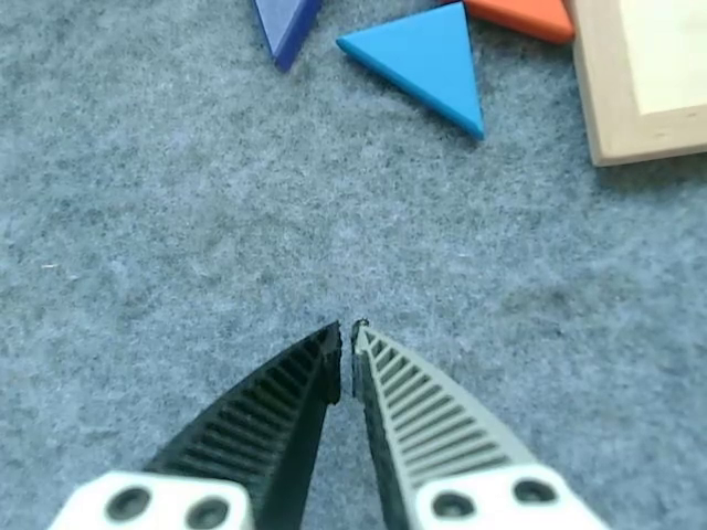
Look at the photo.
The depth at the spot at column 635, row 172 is 122 mm.
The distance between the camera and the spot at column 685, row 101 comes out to 118 mm.
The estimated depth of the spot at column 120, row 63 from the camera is 143 mm.
